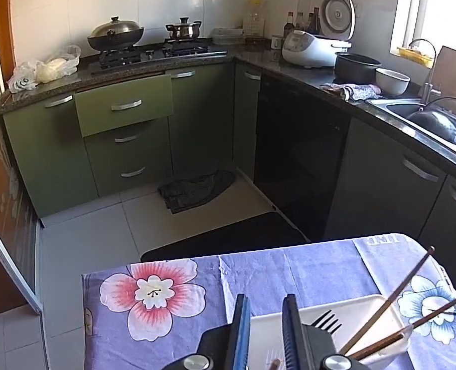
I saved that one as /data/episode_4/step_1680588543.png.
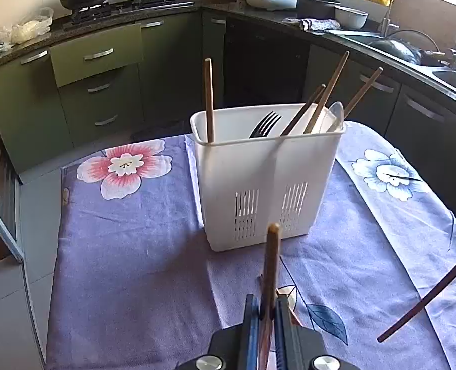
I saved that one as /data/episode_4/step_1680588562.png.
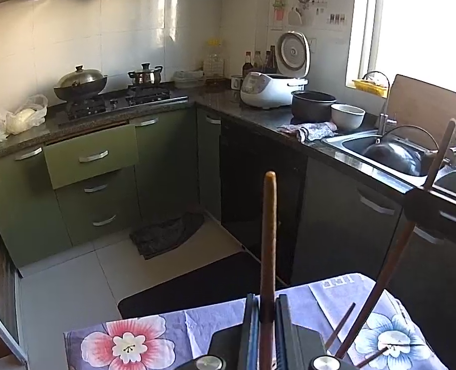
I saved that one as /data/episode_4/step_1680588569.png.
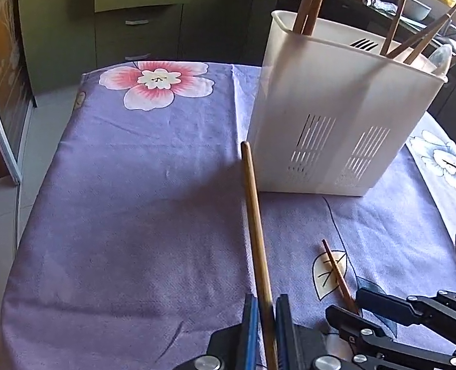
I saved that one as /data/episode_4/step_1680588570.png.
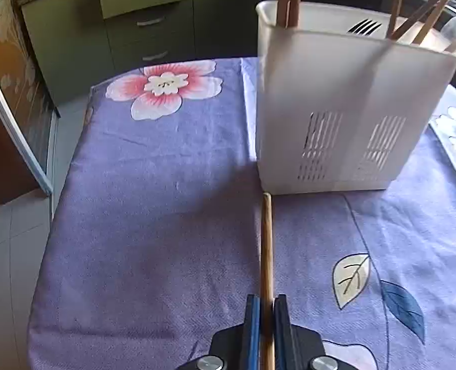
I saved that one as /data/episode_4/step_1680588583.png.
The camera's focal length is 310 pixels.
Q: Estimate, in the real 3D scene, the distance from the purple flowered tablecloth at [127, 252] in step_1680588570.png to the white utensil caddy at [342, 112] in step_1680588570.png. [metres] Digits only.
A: 0.198
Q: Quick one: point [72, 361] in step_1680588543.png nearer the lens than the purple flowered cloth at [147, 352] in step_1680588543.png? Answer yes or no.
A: No.
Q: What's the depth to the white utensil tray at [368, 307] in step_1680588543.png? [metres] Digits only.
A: 0.241
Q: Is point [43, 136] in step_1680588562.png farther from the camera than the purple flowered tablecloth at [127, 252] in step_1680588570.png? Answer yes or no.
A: Yes.
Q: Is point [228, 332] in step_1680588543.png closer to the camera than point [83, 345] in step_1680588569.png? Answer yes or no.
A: Yes.
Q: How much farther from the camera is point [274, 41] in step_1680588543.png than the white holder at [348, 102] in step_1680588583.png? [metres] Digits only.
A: 1.706
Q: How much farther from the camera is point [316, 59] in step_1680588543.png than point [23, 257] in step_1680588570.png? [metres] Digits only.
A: 1.101
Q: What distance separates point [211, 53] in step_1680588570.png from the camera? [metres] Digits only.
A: 1.756
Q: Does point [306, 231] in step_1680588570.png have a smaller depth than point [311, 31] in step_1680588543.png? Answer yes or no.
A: Yes.
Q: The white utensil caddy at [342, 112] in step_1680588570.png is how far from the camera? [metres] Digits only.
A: 0.220
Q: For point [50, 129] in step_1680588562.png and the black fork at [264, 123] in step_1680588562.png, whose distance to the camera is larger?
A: point [50, 129] in step_1680588562.png
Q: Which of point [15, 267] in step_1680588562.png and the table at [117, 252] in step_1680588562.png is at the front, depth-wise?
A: table at [117, 252] in step_1680588562.png
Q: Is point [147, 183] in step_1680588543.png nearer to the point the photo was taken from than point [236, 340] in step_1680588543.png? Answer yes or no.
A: No.
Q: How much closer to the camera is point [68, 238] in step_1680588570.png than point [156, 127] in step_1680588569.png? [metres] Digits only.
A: 1.403
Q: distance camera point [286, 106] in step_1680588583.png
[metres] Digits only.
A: 0.197
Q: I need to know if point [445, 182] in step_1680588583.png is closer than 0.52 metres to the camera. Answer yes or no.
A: Yes.
